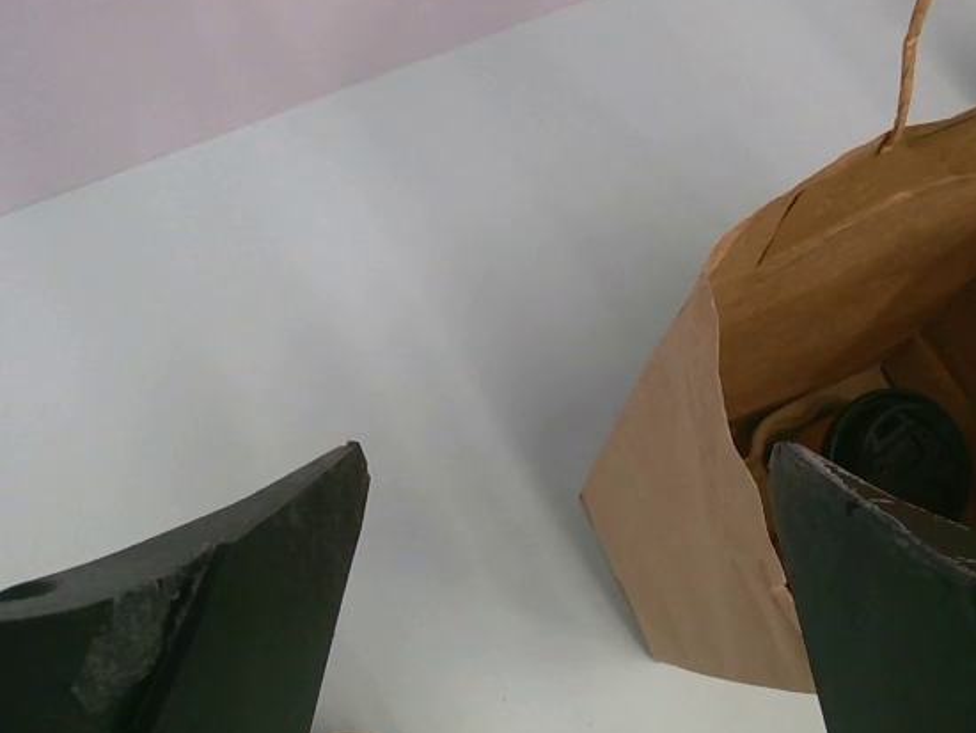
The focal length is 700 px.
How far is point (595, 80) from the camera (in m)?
0.62
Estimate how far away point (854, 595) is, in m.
0.11
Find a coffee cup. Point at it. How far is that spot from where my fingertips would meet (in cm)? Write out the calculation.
Where the fingertips would meet: pixel (565, 459), depth ≈ 14.9 cm
Coffee cup: pixel (904, 451), depth ≈ 38.3 cm
Ahead = object depth - fingertip depth = 38.3 - 14.9 = 23.4 cm
Right of the fingertips ≈ 18.5 cm
Down from the fingertips ≈ 2.4 cm
Total distance = √(ahead² + right² + down²) = √(23.4² + 18.5² + 2.4²) = 29.9 cm
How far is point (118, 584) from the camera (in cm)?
7.7
